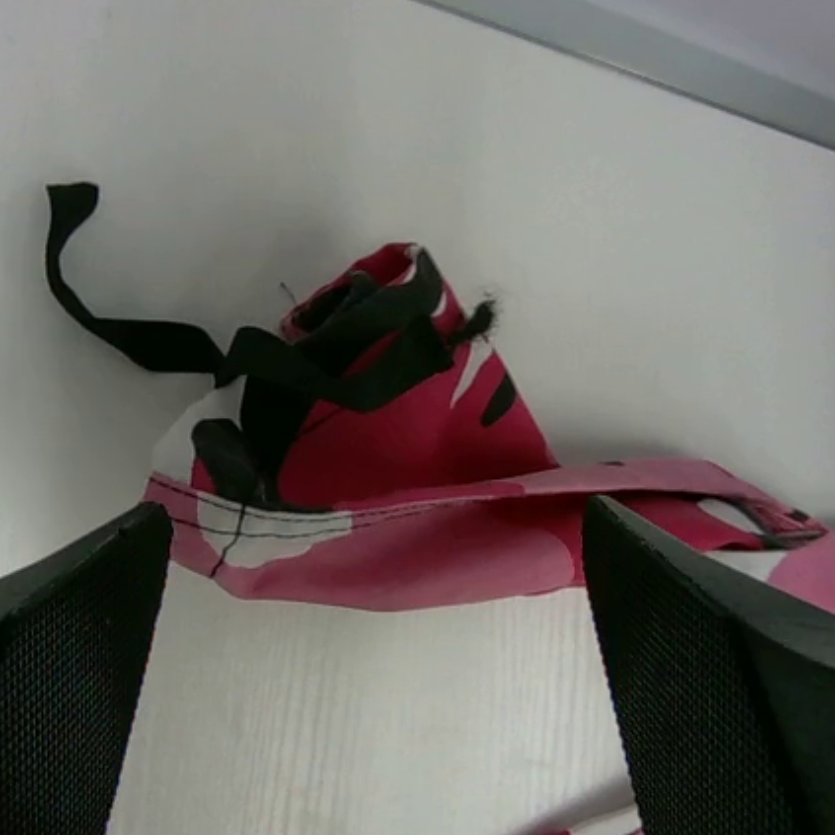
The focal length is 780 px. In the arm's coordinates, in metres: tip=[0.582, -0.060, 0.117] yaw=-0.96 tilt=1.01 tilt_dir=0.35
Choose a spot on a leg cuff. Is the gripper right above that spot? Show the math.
Leg cuff: pixel (346, 417)
Going straight down, the gripper lands at: (316, 510)
Gap right in the image ≈ 0.016 m
Gap up in the image ≈ 0.024 m
Image right, in the arm's axes = (cos(yaw), sin(yaw)) = (cos(-0.96), sin(-0.96)) = (0.574, -0.819)
Image up, in the arm's axes = (-sin(yaw), cos(yaw)) = (0.819, 0.574)
Move = gap right × image right + gap up × image up = 0.016 × (0.574, -0.819) + 0.024 × (0.819, 0.574) = (0.029, 0.001) m
Target = tip + move = (0.582, -0.060) + (0.029, 0.001) = (0.611, -0.059) m
Length of the move = √(0.029² + 0.001²) = 0.029 m
Lined up (within 0.02 m)? 0.029 ≥ 0.02, so no
